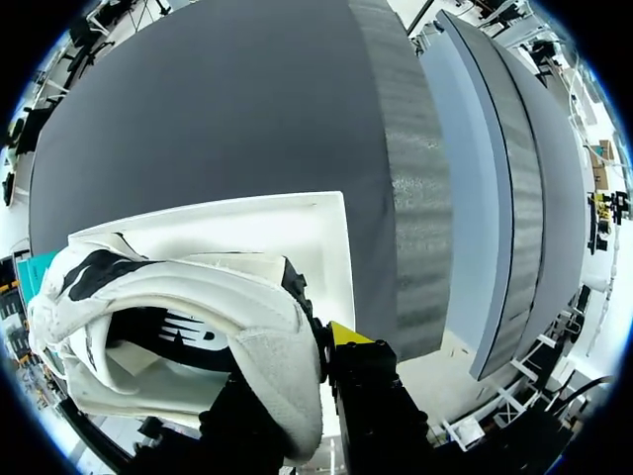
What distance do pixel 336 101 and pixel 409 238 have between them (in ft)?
0.82

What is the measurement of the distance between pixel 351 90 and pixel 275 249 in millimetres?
287

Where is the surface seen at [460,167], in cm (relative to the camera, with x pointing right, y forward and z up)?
(27.8, 30.9, 14.3)

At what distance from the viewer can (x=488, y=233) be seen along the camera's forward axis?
1.209ft

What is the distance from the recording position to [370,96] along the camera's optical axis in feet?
0.91

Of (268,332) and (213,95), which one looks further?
(213,95)

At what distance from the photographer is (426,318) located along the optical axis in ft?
1.10

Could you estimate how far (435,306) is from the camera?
0.33 metres

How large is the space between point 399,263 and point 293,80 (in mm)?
348

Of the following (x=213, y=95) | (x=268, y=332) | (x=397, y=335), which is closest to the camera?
(x=268, y=332)

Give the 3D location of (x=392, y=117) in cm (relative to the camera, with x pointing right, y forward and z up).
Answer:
(12.9, 28.6, 20.9)

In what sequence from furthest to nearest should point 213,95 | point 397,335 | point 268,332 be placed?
point 397,335
point 213,95
point 268,332

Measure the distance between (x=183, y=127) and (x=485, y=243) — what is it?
66.4cm

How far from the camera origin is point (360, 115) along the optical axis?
0.924 feet

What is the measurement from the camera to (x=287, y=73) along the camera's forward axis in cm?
26.3

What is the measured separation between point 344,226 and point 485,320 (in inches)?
22.60

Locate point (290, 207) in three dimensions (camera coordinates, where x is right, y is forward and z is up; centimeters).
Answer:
(-3.3, 28.3, 4.8)

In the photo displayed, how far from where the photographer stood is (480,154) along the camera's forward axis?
312mm

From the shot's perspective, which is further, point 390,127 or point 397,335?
point 397,335

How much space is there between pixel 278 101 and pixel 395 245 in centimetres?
29.3

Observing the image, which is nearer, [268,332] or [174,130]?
[268,332]

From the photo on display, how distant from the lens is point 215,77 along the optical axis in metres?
0.25

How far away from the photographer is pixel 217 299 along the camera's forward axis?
0.07m
